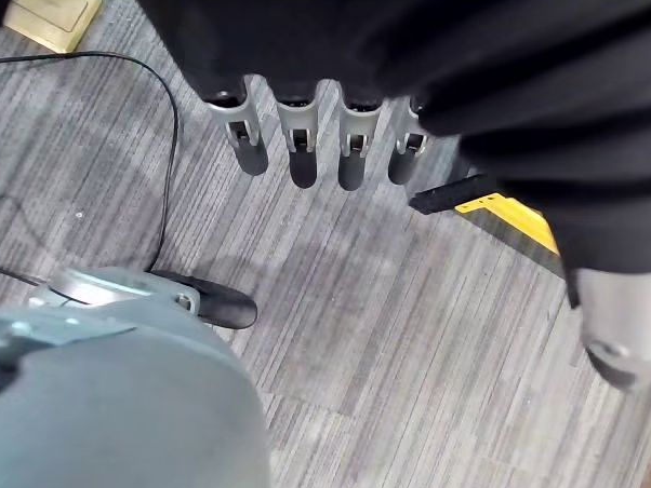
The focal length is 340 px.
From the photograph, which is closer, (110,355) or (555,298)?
(110,355)

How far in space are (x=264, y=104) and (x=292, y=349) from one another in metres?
0.442

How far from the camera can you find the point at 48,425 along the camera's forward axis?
0.074m

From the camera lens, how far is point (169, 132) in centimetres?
56.0

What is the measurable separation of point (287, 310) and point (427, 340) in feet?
1.014

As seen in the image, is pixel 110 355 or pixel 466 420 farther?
pixel 466 420

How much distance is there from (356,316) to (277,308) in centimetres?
15.6

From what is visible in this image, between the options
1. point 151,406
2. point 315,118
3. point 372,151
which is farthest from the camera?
point 372,151

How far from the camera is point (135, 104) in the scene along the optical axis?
54.7 centimetres

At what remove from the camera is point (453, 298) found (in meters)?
0.712

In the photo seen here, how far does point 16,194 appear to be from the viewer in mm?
504

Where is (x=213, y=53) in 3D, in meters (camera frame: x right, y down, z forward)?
(-0.022, -0.038, 0.070)

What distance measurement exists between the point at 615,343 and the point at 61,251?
0.646 metres

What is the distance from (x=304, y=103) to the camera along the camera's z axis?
0.453 feet

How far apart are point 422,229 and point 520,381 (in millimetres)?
446

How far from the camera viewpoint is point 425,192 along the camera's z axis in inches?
25.02

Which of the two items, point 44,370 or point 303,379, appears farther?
point 303,379

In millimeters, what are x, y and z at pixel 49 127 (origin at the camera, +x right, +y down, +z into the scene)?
(-409, -171, 516)

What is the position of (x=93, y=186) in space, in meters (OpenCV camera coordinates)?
(-0.357, -0.088, 0.530)

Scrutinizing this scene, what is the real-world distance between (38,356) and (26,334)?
0.012 meters

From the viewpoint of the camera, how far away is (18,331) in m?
0.100

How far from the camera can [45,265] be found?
1.680ft

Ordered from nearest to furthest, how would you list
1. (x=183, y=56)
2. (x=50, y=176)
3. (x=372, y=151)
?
1. (x=183, y=56)
2. (x=50, y=176)
3. (x=372, y=151)
